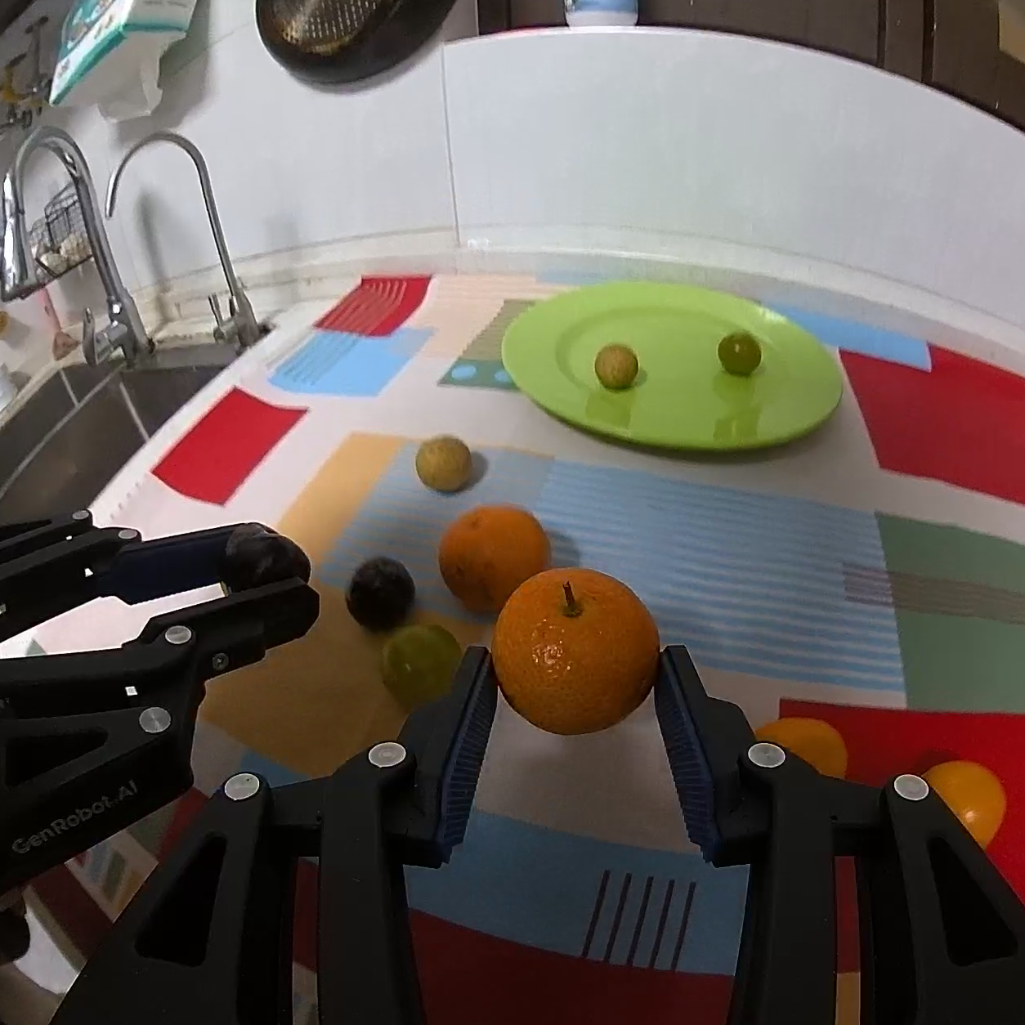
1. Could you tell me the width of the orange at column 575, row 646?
38 millimetres
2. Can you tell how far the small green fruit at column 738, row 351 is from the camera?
290 millimetres
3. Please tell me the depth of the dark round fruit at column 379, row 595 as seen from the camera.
174 millimetres
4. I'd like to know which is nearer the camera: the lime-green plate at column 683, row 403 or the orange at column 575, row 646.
the orange
